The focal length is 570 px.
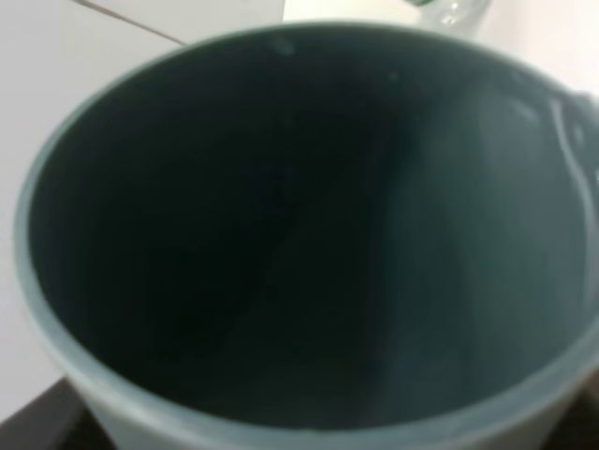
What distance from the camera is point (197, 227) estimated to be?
125 millimetres

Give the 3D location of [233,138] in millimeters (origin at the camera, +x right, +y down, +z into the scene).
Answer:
(-15, -18, 116)

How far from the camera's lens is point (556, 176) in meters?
0.095

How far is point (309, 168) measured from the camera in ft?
0.417

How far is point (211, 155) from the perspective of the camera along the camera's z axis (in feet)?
0.378

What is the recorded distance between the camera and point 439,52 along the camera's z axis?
0.103 meters

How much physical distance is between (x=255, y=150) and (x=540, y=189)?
0.056 meters

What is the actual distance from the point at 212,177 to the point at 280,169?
16 mm

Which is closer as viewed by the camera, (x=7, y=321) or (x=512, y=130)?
(x=512, y=130)

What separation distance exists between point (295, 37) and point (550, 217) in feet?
0.179

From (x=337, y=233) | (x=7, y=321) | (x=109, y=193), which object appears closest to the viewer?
(x=109, y=193)

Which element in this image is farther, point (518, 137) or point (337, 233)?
point (337, 233)

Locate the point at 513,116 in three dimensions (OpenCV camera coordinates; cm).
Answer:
(3.7, -2.0, 10.2)

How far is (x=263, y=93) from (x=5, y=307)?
1.058 feet

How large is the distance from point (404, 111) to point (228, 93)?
0.035 meters

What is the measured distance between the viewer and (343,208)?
13.5cm

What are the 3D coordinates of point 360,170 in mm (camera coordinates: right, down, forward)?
(12, -13, 126)

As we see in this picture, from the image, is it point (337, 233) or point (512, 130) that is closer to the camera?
point (512, 130)

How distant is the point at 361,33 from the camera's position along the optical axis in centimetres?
10.3

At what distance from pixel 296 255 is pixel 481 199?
0.170ft

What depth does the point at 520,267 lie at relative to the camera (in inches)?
4.06

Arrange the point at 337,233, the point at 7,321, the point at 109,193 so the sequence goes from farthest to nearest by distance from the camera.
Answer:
the point at 7,321, the point at 337,233, the point at 109,193

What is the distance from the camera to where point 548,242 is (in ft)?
0.313
